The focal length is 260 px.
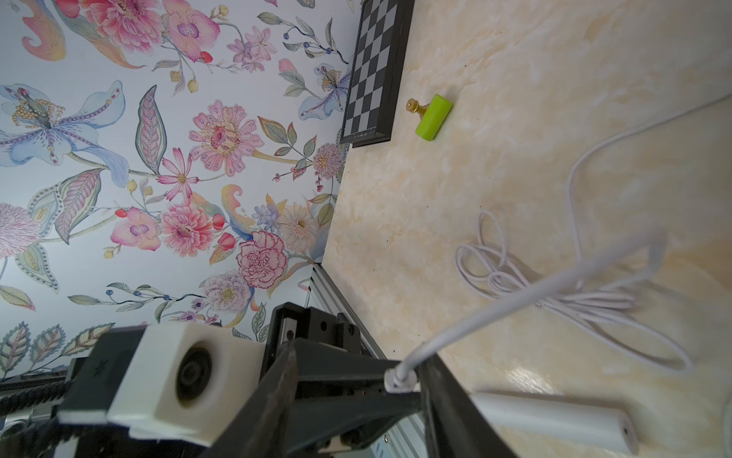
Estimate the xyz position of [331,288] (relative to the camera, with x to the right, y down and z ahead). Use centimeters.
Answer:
(-6.5, 16.0, 64.0)

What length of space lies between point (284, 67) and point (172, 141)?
0.290 m

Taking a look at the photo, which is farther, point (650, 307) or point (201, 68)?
point (201, 68)

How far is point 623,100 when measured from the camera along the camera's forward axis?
21.3 centimetres

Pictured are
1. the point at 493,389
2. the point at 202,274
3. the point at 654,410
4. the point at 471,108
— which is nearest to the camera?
the point at 654,410

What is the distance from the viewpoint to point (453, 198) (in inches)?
13.78

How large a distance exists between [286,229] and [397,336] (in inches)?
16.59

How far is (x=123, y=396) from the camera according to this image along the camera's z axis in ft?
0.256

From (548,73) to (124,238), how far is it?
775mm

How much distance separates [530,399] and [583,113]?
25.1 centimetres

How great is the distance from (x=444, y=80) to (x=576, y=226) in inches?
10.73

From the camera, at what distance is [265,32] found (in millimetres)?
568

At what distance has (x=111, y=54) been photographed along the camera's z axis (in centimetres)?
46.5

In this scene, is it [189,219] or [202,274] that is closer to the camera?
[189,219]

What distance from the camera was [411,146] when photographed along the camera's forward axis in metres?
0.441

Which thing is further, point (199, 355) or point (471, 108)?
point (471, 108)

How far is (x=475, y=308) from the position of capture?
0.303 m

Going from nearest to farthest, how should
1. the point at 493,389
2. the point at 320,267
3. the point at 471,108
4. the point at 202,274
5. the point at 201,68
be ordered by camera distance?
the point at 493,389
the point at 471,108
the point at 201,68
the point at 202,274
the point at 320,267

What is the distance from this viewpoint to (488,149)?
1.030 ft

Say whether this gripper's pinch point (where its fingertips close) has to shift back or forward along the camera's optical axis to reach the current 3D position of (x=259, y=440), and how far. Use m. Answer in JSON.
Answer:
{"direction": "back", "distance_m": 0.036}

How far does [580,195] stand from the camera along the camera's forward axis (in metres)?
0.231

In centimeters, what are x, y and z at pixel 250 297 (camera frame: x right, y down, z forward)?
(-30.0, 20.3, 71.4)

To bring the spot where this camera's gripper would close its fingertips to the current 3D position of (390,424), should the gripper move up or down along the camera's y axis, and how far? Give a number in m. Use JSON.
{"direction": "down", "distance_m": 0.047}

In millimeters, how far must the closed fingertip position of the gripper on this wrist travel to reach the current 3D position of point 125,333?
85

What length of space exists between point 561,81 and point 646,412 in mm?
266

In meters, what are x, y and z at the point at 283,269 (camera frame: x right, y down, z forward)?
(-0.213, 0.132, 0.738)

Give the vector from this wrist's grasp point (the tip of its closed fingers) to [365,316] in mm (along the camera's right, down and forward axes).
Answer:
(15, 125, 403)
